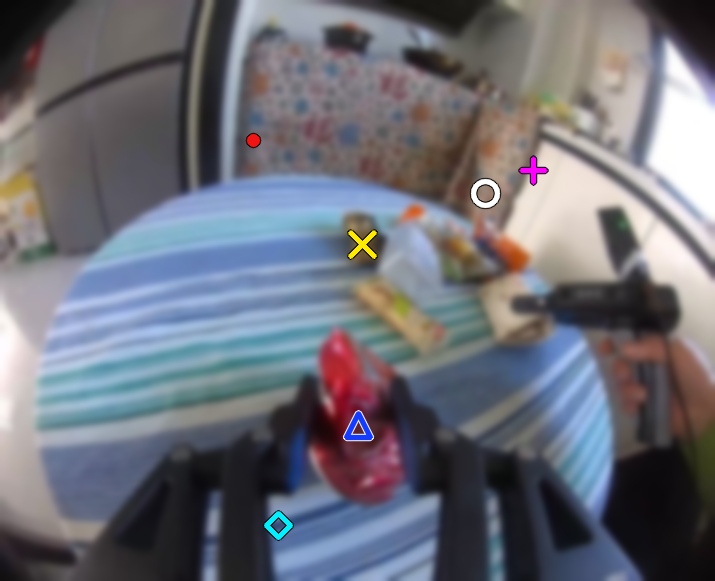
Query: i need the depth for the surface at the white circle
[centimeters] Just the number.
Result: 96.9
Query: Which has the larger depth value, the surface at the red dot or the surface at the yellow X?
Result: surface at the red dot
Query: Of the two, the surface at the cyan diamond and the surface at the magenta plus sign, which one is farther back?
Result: surface at the magenta plus sign
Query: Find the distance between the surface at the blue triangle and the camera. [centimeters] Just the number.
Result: 9.5
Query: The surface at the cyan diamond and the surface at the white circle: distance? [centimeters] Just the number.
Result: 119.9
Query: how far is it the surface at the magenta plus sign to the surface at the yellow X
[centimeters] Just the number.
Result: 91.9
